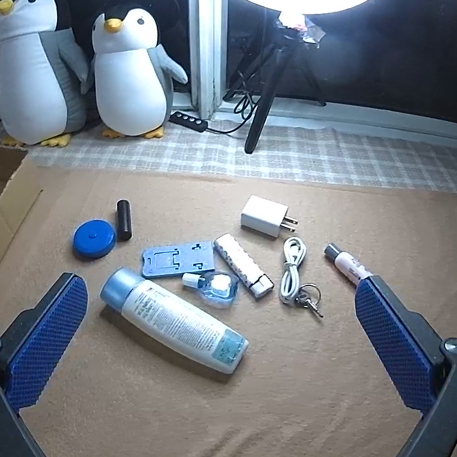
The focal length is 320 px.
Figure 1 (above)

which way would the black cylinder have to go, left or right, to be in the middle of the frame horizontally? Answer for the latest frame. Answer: right
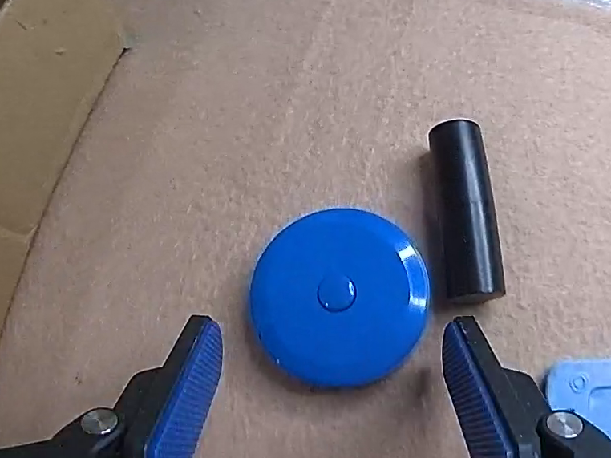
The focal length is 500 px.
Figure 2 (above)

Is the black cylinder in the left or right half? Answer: right
